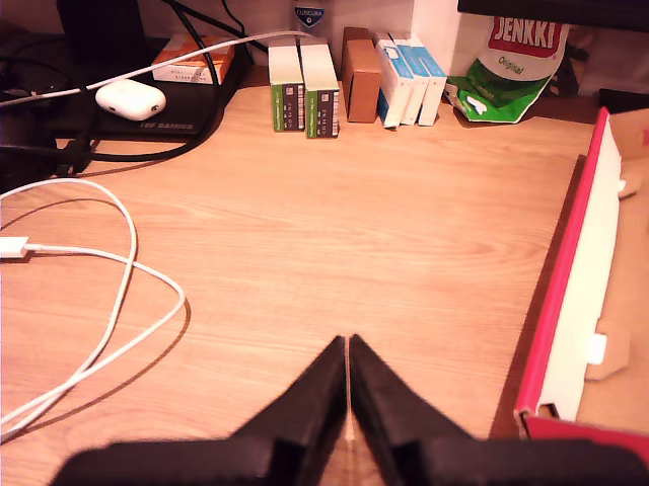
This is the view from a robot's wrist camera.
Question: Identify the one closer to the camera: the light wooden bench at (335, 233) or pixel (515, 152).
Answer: the light wooden bench at (335, 233)

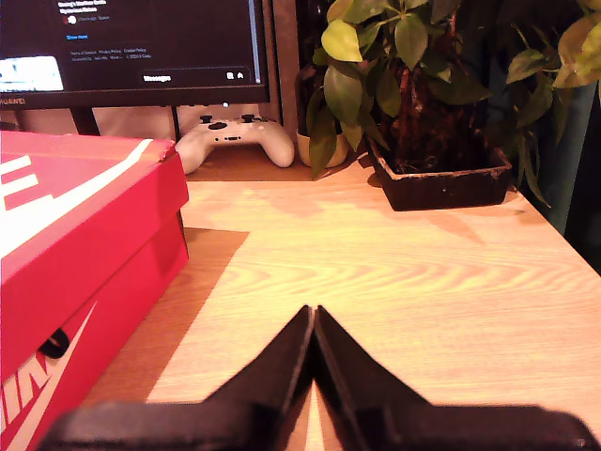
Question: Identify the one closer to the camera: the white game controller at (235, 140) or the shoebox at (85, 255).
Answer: the shoebox

